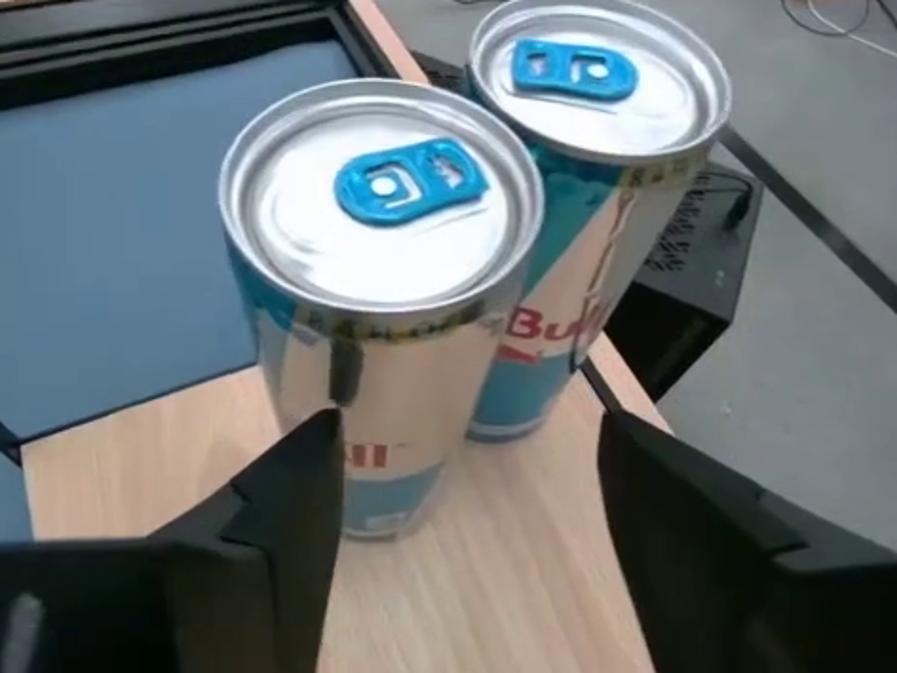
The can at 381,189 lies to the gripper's left.
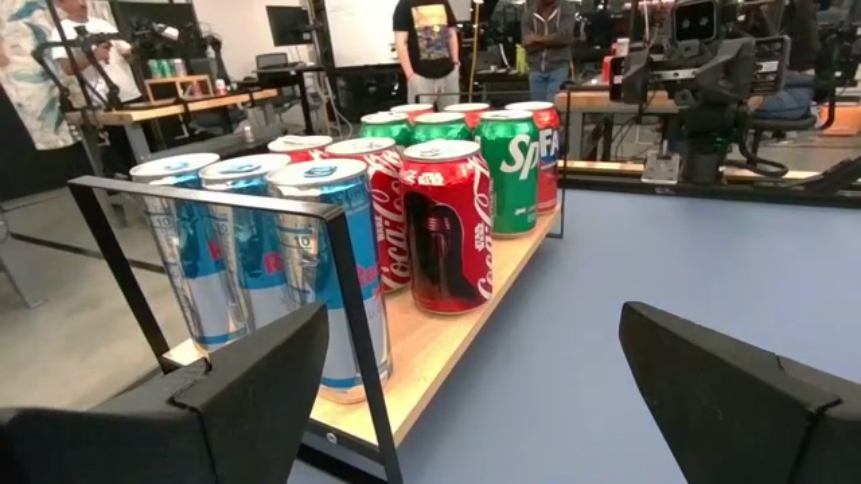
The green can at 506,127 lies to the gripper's right.
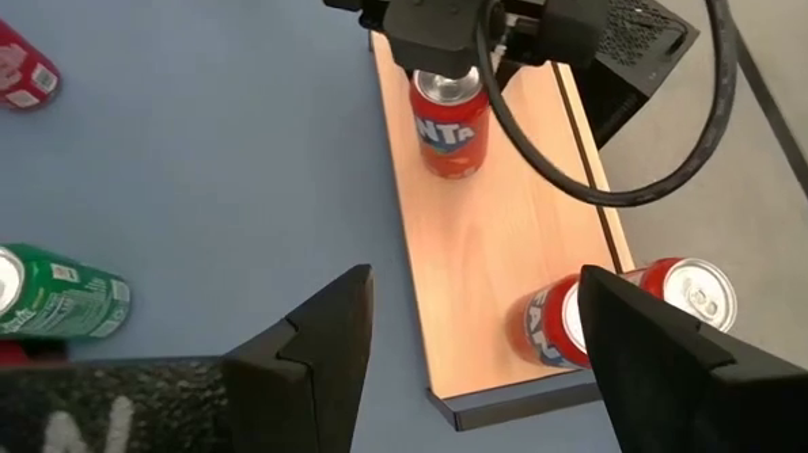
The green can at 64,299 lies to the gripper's left.
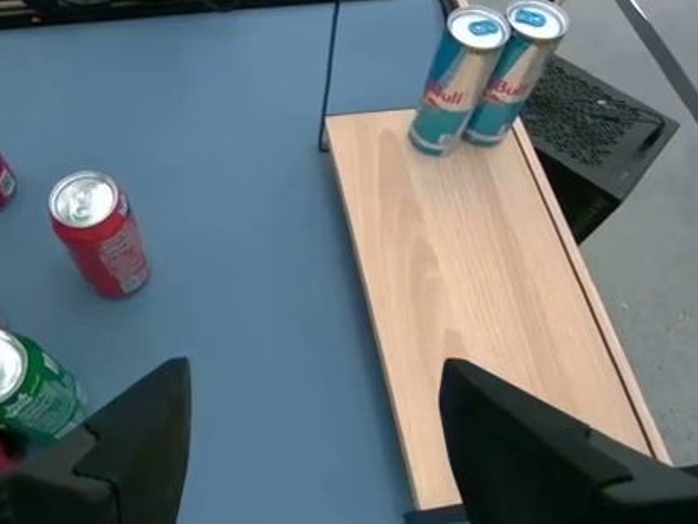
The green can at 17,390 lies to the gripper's left.
